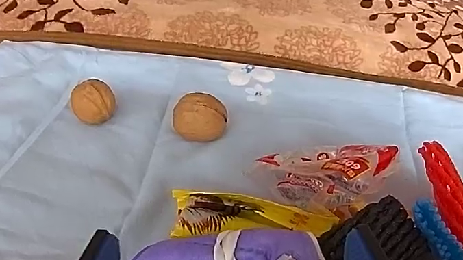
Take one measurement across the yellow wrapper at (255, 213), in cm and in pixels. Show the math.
Real span ~ 7.5 cm
Opposite edges: (178, 213), (316, 213)
Apparent span = 316 - 178 = 138 px
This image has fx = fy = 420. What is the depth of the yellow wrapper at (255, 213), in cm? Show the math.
Depth = focal length * real span / apparent span = 420 * 7.5 / 138 = 22.8 cm
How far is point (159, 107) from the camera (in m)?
0.33
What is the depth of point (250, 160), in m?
0.30
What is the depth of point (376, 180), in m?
0.23
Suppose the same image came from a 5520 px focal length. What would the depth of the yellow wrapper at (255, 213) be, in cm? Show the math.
Depth = focal length * real span / apparent span = 5520 * 7.5 / 138 = 300.0 cm
